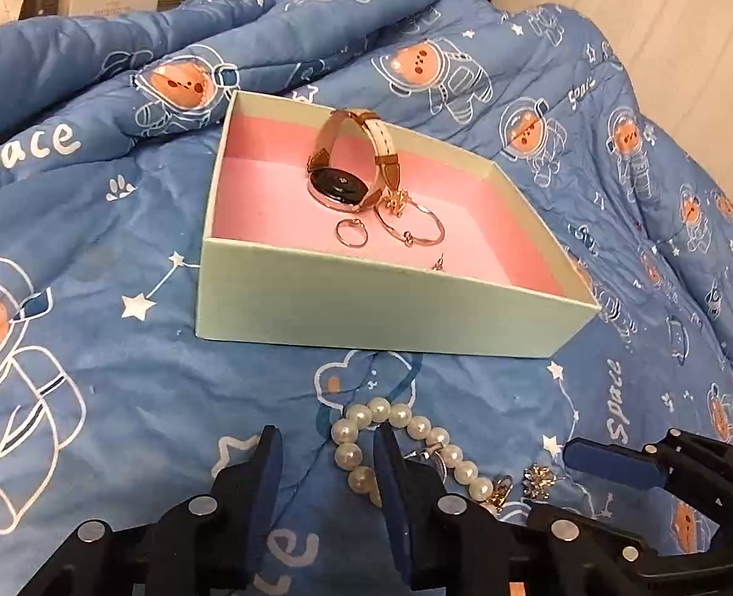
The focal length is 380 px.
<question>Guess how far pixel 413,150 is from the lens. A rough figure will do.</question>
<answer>25 centimeters</answer>
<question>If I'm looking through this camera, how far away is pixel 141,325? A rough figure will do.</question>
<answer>12 centimeters</answer>
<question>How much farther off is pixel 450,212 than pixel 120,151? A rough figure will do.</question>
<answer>11 centimeters</answer>
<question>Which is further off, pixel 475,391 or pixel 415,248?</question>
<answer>pixel 415,248</answer>
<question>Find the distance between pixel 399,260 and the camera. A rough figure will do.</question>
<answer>22 centimeters</answer>
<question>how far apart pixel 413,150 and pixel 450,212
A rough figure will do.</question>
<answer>6 centimeters</answer>
